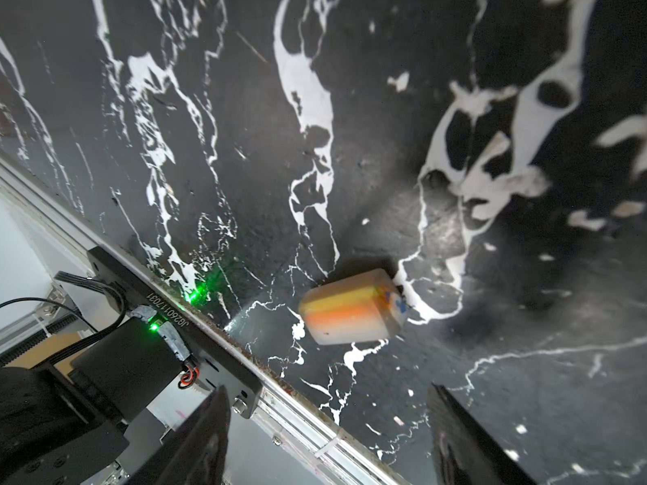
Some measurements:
The forward offset of the small translucent whitish eraser seen at (x=354, y=309) from the gripper's fingertips along the gripper's axis is 1.7 centimetres.
The up/down offset of the small translucent whitish eraser seen at (x=354, y=309) from the tool axis, in the tool frame, is 2.3 centimetres up.
With respect to the gripper tips, the lateral displacement of the small translucent whitish eraser seen at (x=354, y=309) is 0.7 centimetres to the right.
